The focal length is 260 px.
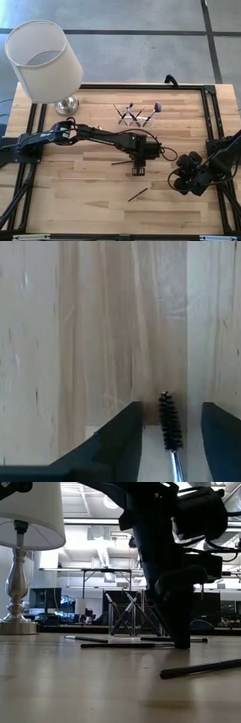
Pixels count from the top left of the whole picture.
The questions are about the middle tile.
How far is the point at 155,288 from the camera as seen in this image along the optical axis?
88 mm

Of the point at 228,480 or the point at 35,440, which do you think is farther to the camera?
the point at 35,440

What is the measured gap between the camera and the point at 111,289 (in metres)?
0.090

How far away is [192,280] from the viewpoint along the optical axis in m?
0.086

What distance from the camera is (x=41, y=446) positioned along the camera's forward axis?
0.319 ft

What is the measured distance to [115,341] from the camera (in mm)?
91

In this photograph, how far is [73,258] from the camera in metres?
0.090

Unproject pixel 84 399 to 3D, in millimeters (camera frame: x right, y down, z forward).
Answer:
(-13, 14, 94)

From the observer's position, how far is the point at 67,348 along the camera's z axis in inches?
3.66

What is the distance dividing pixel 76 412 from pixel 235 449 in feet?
0.181

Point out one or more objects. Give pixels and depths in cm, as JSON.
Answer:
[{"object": "slim spoolie brush", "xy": [171, 441], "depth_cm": 8.9}]

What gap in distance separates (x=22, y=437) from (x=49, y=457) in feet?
0.040

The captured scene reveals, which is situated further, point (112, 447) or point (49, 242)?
point (49, 242)

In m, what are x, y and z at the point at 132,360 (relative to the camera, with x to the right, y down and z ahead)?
(0.004, 0.000, 0.091)

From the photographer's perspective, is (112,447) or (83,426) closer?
(112,447)

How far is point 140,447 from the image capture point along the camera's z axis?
91mm

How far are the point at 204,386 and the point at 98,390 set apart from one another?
38 mm

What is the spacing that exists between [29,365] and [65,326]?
19mm
